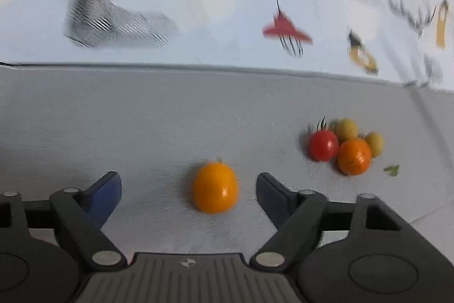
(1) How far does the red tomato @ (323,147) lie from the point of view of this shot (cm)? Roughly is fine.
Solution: 25cm
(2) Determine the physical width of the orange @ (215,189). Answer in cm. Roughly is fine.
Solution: 4cm
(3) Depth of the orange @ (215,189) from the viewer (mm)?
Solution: 201mm
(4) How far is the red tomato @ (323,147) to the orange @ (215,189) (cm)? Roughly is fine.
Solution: 12cm
